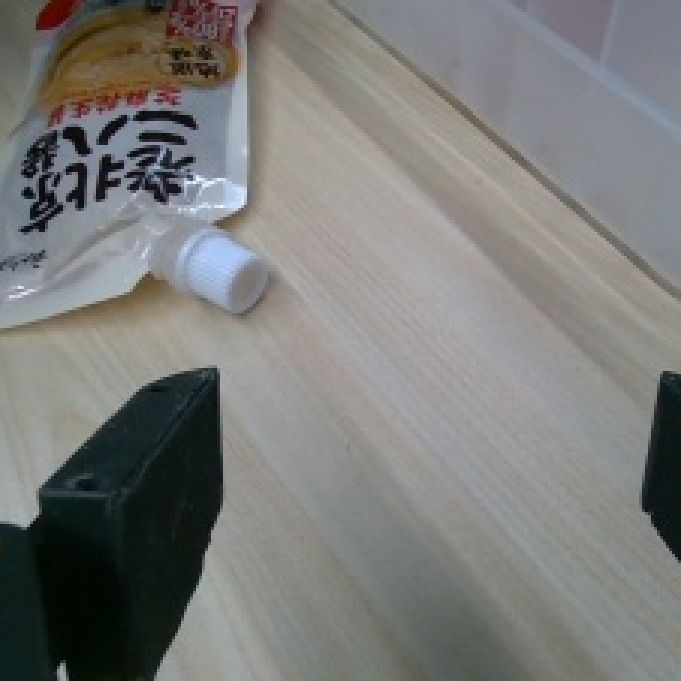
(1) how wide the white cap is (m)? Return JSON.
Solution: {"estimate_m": 0.017}
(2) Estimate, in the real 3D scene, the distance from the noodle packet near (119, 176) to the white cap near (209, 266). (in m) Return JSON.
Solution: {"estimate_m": 0.052}
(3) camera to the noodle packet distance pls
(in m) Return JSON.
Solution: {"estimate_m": 0.200}
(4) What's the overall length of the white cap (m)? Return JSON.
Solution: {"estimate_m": 0.026}
